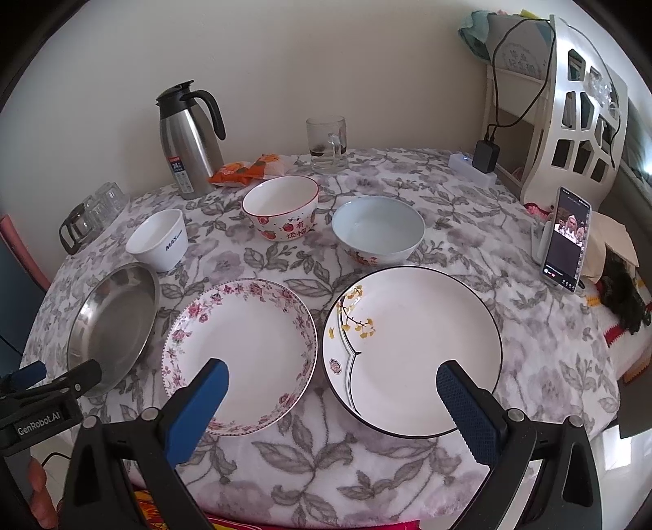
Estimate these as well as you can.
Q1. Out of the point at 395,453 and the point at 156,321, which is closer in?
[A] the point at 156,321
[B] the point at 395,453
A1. [B] the point at 395,453

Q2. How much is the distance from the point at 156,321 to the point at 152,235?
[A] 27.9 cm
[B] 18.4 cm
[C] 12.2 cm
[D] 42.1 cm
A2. [B] 18.4 cm

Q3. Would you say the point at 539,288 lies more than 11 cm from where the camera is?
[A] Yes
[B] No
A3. [A] Yes

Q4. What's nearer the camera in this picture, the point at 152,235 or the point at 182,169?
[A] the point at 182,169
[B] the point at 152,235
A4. [B] the point at 152,235

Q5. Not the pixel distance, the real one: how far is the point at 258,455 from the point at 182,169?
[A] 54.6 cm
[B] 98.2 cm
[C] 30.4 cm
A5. [A] 54.6 cm

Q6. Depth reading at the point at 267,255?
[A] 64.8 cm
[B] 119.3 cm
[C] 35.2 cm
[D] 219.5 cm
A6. [C] 35.2 cm

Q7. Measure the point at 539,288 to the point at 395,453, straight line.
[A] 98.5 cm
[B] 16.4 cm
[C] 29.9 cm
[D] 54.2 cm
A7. [C] 29.9 cm

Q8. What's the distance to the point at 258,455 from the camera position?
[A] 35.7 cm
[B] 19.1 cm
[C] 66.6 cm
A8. [B] 19.1 cm

